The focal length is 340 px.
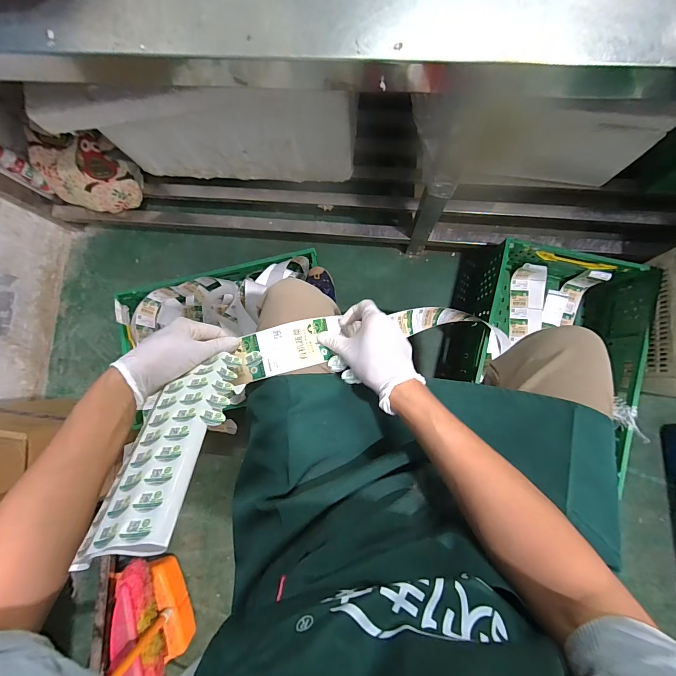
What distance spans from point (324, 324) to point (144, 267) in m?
1.088

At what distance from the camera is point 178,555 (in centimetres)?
111.7

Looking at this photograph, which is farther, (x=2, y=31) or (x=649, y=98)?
(x=649, y=98)

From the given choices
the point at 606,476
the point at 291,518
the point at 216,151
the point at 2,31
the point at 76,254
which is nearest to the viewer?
the point at 291,518

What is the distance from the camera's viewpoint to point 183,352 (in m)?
0.376

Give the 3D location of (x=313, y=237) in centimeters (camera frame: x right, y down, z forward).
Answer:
(-8.3, -33.5, 113.3)

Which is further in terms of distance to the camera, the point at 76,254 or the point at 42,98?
the point at 76,254

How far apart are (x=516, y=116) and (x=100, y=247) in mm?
1446

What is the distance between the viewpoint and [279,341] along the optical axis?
42.0cm

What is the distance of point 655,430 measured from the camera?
1.106m

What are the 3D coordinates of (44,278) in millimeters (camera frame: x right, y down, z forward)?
(-1056, -215, 1226)

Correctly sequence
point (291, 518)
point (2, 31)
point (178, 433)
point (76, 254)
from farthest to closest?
point (76, 254) → point (2, 31) → point (291, 518) → point (178, 433)

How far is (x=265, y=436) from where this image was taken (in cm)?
41.7

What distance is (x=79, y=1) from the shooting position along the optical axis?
0.471 m

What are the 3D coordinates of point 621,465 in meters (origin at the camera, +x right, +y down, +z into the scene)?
(0.728, 0.328, 0.874)

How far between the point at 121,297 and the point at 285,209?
0.592 m

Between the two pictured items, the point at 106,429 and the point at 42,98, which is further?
the point at 42,98

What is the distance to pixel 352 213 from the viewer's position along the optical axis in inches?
46.99

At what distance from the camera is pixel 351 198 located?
112.9 cm

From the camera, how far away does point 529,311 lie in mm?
1133

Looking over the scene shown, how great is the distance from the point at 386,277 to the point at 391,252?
0.287 ft

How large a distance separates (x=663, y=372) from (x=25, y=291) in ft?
6.392

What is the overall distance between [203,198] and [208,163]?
7.57 inches
